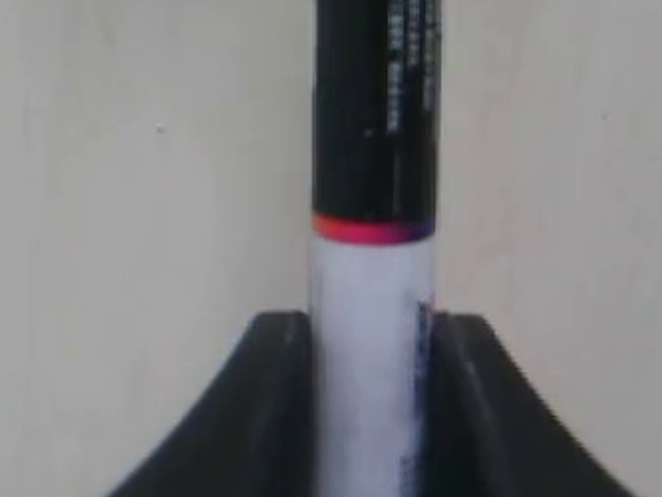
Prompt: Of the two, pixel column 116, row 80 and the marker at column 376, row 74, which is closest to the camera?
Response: marker at column 376, row 74

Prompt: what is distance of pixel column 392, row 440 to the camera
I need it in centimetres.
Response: 10.8

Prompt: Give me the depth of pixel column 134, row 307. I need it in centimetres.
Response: 18.6

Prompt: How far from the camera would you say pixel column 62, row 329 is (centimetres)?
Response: 19.2

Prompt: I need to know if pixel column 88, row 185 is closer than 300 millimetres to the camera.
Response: Yes.

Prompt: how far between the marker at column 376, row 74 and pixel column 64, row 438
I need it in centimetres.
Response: 12.9

